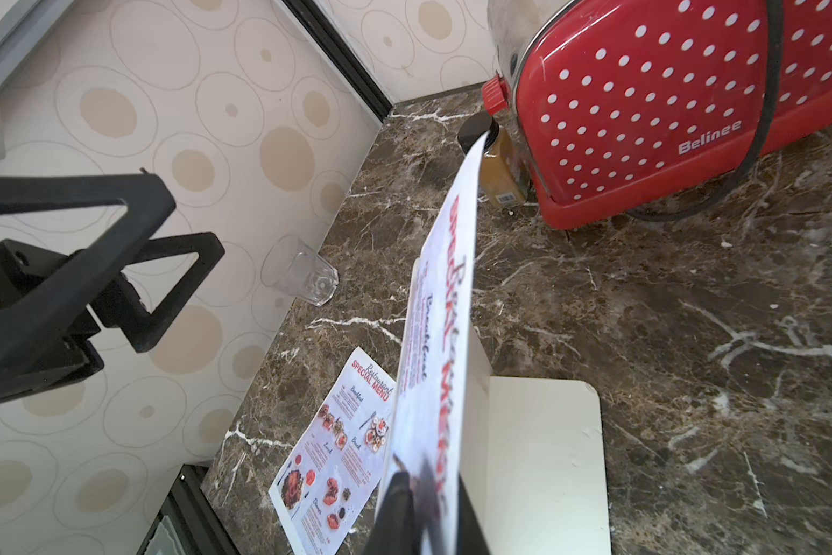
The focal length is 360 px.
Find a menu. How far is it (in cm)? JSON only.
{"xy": [326, 479], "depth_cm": 42.5}
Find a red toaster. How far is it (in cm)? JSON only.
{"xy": [632, 80], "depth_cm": 25.1}
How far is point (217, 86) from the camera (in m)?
0.568
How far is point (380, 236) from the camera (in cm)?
57.2
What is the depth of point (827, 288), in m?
0.251
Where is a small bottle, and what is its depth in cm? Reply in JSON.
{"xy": [502, 168], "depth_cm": 38.9}
